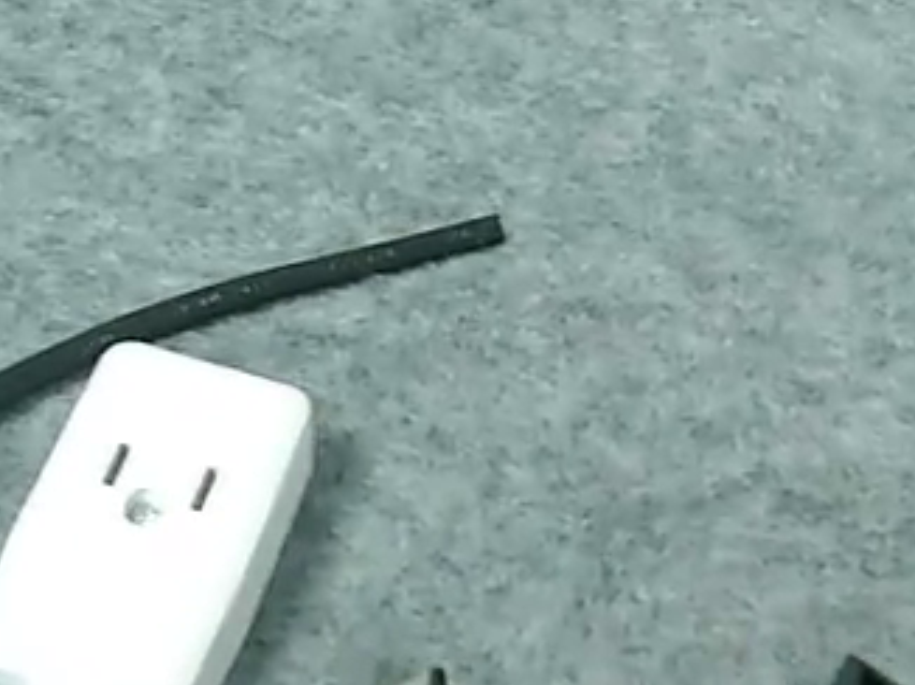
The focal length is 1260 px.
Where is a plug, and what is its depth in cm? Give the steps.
Pixel: (138, 560)
Edges: (20, 513), (254, 609)
Apparent size = sqrt((254 - 20)**2 + (609 - 513)**2) = 253 px
Actual size ~ 3.1 cm
Depth = focal length * actual size / apparent size = 1260 * 3.1 / 253 = 15.4 cm
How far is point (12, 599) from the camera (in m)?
0.154
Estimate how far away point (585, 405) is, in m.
0.205
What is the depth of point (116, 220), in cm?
20.9
